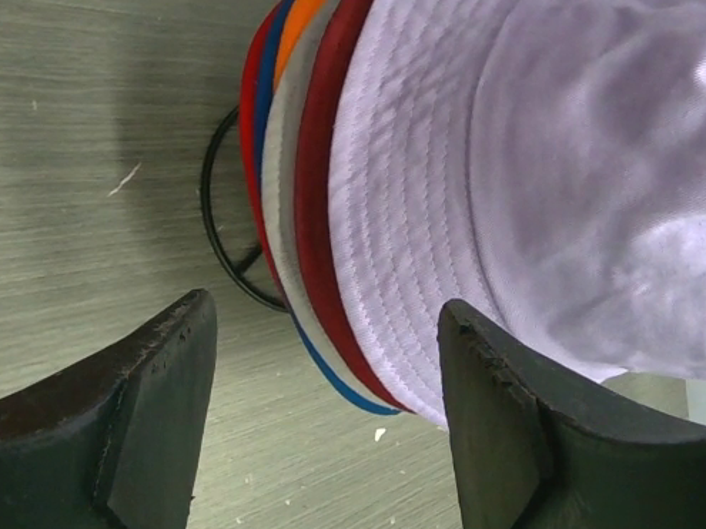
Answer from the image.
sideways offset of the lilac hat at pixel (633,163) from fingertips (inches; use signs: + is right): 3.3
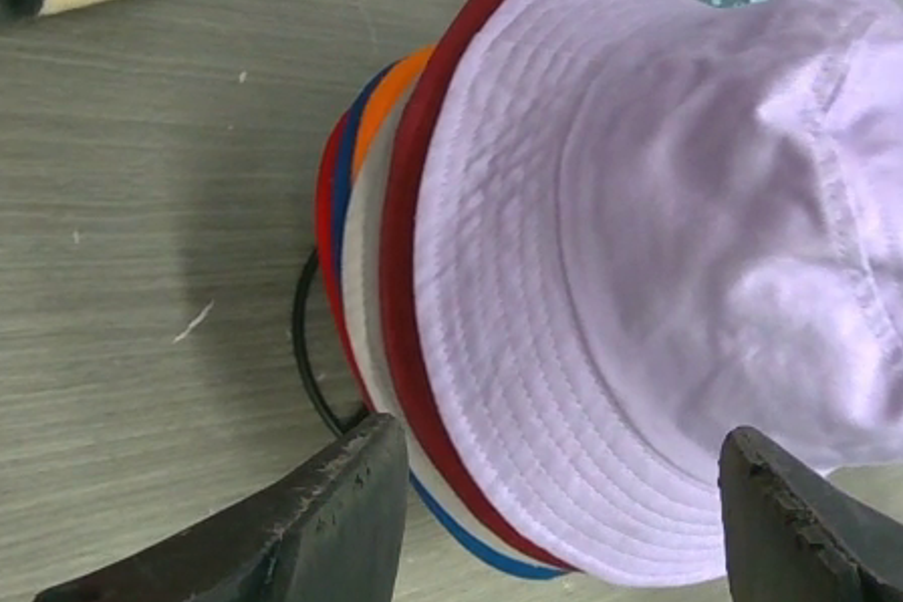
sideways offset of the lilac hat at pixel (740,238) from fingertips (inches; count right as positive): 1.8
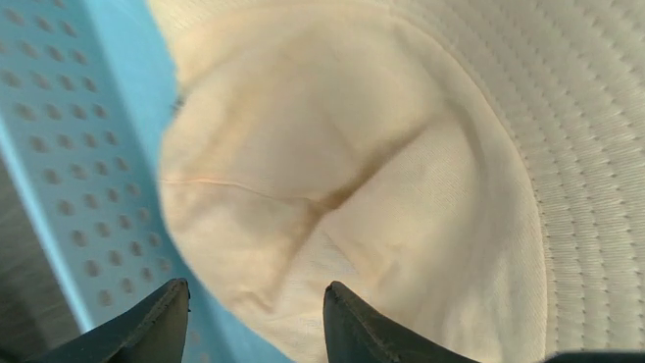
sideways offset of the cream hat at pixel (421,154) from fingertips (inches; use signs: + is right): 3.0
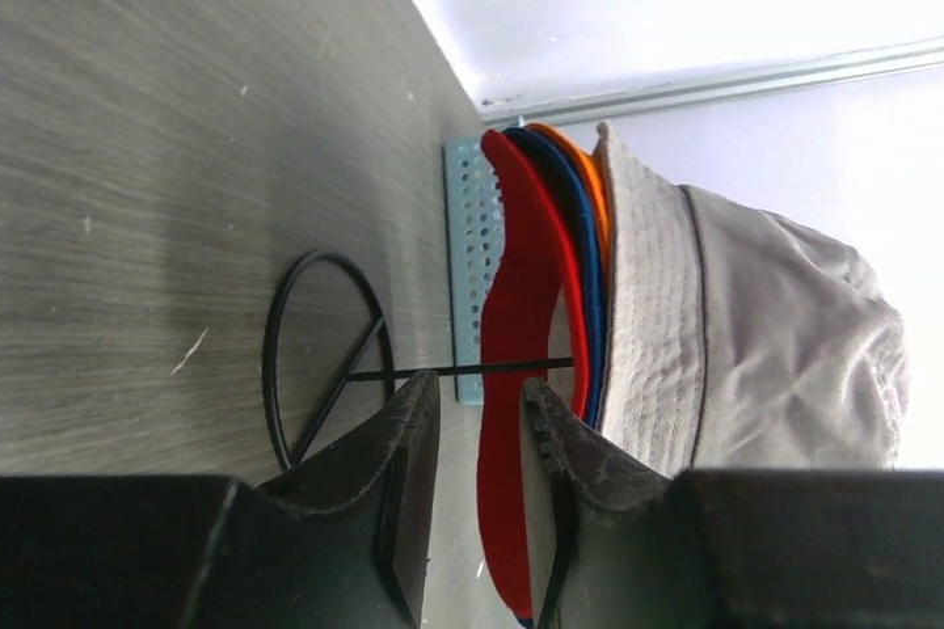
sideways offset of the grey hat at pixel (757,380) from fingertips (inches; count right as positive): 3.9
